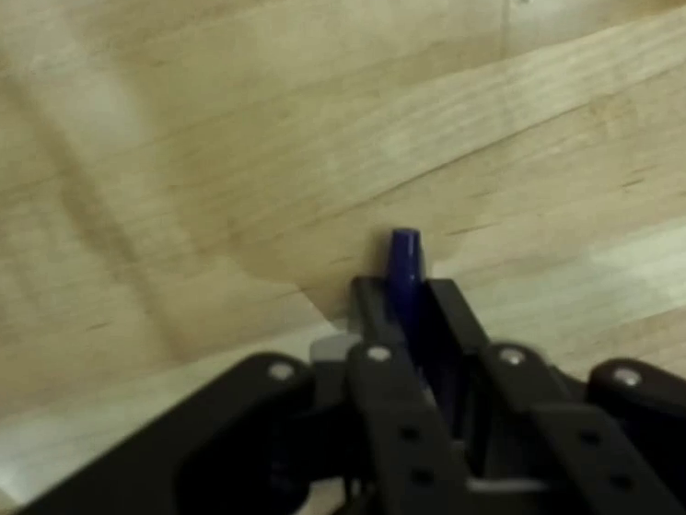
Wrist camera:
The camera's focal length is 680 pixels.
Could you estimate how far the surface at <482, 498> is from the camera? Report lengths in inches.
It's 3.7 in away.
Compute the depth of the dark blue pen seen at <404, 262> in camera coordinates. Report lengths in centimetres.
Around 16.2 cm.
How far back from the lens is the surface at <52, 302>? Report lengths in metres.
I'd estimate 0.166 m.
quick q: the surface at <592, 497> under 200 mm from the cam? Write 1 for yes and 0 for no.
1
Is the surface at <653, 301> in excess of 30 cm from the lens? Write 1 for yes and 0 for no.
0
